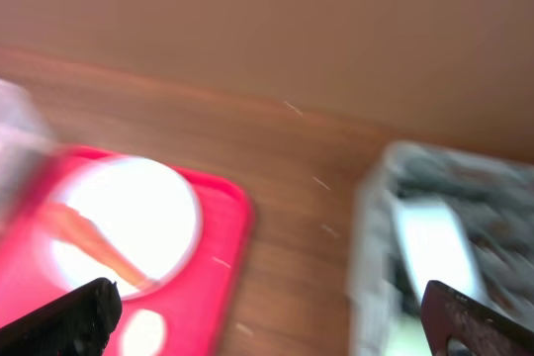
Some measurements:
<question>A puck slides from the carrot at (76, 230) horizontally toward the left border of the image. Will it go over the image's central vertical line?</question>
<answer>no</answer>
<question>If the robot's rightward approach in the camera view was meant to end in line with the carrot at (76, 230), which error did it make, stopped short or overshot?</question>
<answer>overshot</answer>
